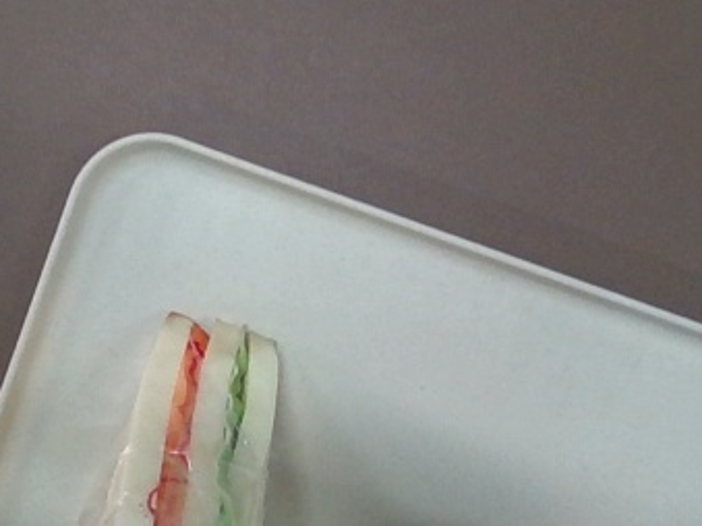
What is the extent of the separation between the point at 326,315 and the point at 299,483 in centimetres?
6.6

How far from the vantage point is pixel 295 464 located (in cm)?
31.2

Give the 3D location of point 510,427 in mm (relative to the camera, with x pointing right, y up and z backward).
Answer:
(60, -63, -315)

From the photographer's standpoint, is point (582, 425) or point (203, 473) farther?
point (582, 425)

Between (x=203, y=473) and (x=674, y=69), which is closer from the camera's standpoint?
(x=203, y=473)

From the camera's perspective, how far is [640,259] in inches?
12.65

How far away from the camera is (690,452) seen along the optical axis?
318 mm

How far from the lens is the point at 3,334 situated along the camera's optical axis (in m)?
0.312

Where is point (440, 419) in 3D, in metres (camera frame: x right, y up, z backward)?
(0.034, -0.060, -0.315)

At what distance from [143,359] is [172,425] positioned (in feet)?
0.170

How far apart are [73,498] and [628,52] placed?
27.9 centimetres

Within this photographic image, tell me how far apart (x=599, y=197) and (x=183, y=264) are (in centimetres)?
16.3

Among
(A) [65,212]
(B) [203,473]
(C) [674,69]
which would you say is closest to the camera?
(B) [203,473]

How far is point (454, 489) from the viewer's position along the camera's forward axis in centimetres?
31.4

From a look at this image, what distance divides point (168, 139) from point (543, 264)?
0.500 feet

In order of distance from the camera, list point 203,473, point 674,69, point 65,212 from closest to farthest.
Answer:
point 203,473 < point 65,212 < point 674,69

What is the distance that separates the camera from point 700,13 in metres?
0.324

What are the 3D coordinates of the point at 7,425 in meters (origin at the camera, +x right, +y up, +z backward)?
(-0.137, -0.065, -0.306)

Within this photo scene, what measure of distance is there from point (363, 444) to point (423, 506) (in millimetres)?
33

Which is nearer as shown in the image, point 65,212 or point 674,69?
point 65,212

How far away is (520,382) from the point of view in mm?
316

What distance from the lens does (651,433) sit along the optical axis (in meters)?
0.317

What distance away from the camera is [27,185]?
0.314 m
